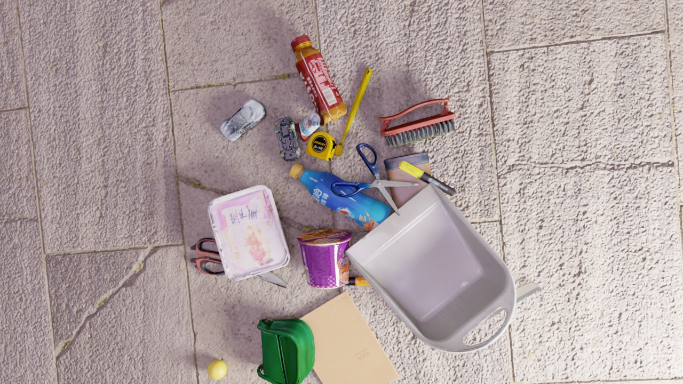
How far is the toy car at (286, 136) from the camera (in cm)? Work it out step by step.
Edge pixels: (282, 117), (292, 161)
True span parallel to the image plane ≈ 9.1 cm
Span in the image = √((292 − 282)² + (161 − 117)²) = 45 px
Focal length ≈ 490 px
Depth = focal length × true span ÷ span in the image = 490 × 9.1 ÷ 45 = 99.1 cm
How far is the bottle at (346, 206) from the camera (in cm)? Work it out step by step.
Edge pixels: (290, 168), (383, 220)
True span parallel to the image plane ≈ 21.5 cm
Span in the image = √((383 − 290)² + (220 − 168)²) = 107 px
Depth = focal length × true span ÷ span in the image = 490 × 21.5 ÷ 107 = 98.5 cm
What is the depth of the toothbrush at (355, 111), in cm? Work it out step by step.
Edge pixels: (370, 68), (337, 156)
True span parallel to the image plane ≈ 19.1 cm
Span in the image = √((370 − 337)² + (156 − 68)²) = 94 px
Depth = focal length × true span ÷ span in the image = 490 × 19.1 ÷ 94 = 99.6 cm
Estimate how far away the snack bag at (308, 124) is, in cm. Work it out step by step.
Edge pixels: (298, 134), (321, 116)
True span parallel to the image plane ≈ 5.8 cm
Span in the image = √((321 − 298)² + (134 − 116)²) = 29 px
Depth = focal length × true span ÷ span in the image = 490 × 5.8 ÷ 29 = 98.0 cm
